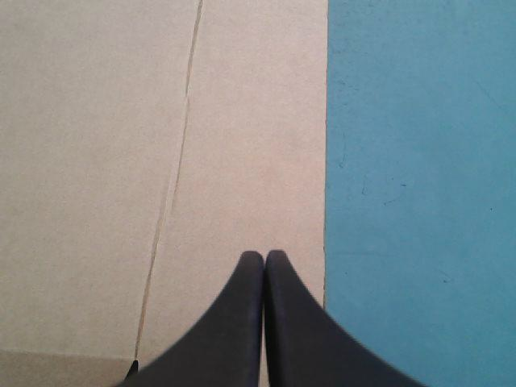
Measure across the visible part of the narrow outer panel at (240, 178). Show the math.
True span ≈ 9.5 cm
Endpoints: (180, 178), (324, 180)
Span in pixels = √((324 − 180)² + (180 − 178)²) = 144 px
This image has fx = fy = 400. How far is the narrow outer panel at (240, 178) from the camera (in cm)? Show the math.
Distance = focal length × true span / span in pixels = 400 × 9.5 / 144 = 26.4 cm
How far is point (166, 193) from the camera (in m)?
0.250
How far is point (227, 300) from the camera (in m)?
0.089
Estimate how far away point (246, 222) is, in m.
0.248
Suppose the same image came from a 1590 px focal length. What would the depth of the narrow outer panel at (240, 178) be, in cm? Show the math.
Distance = focal length × true span / span in pixels = 1590 × 9.5 / 144 = 104.9 cm
